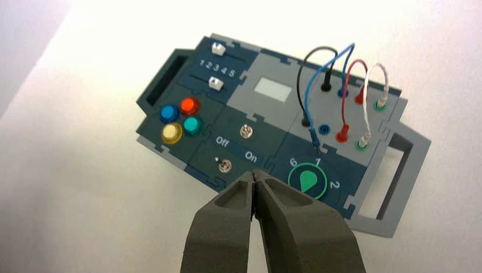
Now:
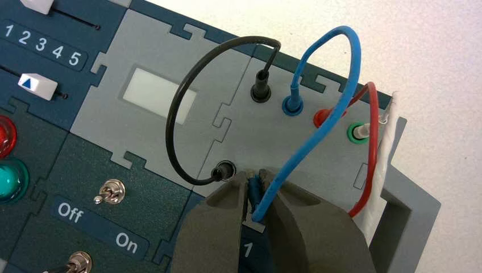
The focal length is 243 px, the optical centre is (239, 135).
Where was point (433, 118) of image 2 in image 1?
[445, 120]
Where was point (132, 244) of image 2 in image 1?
[254, 157]
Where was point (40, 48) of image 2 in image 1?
[215, 69]
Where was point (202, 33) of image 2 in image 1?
[296, 62]
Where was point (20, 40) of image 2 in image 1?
[207, 66]
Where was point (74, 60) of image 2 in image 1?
[231, 74]
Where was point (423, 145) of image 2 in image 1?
[439, 137]
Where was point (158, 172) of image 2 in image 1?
[270, 123]
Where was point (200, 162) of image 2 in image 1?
[292, 119]
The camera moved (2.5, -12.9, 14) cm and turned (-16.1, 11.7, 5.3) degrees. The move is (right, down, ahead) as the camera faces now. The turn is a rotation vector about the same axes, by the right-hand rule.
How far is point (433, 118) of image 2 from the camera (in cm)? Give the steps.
In image 1: (445, 120)
Lens distortion: small
With the camera's turn undone = (445, 120) rotated by (16.1, -11.7, -5.3) degrees = (376, 39)
Shift in y = 39 - 118 = -79 px
Pixels from centre = 39 - 135 = -96 px
Depth = (focal length * move down - pixels from centre * move ahead) / shift = (243 * (-12.9) - (-96) * 14) / (-79) = (-3134.7 - (-1344)) / (-79) = -1790.7 / (-79) = 22.7 cm
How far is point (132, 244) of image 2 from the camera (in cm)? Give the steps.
In image 1: (254, 157)
Lens distortion: small
With the camera's turn undone = (254, 157) rotated by (16.1, -11.7, -5.3) degrees = (202, 89)
Shift in y = 89 - 244 = -155 px
Pixels from centre = 89 - 135 = -46 px
Depth = (focal length * move down - pixels from centre * move ahead) / shift = (243 * (-12.9) - (-46) * 14) / (-155) = (-3134.7 - (-644)) / (-155) = -2490.7 / (-155) = 16.1 cm
